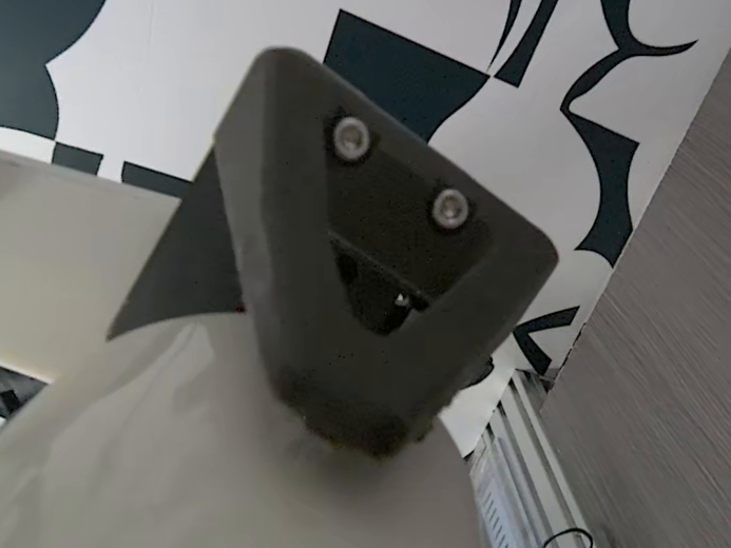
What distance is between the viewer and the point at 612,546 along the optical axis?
1.723 feet

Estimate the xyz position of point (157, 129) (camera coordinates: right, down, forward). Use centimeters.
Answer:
(-15.0, -10.1, 57.5)

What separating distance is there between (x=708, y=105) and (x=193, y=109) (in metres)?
0.399

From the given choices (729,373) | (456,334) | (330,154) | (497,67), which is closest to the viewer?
(456,334)

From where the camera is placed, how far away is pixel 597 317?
614mm

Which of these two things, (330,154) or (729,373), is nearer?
(330,154)

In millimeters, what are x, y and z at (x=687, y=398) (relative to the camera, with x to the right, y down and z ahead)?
(236, 86, 483)

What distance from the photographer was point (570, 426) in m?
0.621

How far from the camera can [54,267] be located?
15.8cm

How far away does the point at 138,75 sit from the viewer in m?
0.557

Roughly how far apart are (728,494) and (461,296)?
16.18 inches

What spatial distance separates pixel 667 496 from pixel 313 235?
0.470m

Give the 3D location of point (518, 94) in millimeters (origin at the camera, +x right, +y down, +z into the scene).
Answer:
(130, -139, 580)

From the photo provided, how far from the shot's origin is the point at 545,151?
1.983 feet

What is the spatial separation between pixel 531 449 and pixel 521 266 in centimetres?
58.3

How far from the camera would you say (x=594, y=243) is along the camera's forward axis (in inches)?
25.53

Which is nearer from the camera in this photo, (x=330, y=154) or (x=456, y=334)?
(x=456, y=334)

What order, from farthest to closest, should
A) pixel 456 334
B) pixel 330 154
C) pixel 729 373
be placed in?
1. pixel 729 373
2. pixel 330 154
3. pixel 456 334

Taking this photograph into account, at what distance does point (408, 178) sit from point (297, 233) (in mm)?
35

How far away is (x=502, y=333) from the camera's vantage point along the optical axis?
0.103 meters

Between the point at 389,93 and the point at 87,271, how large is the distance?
0.443m

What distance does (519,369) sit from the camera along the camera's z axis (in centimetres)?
72.1
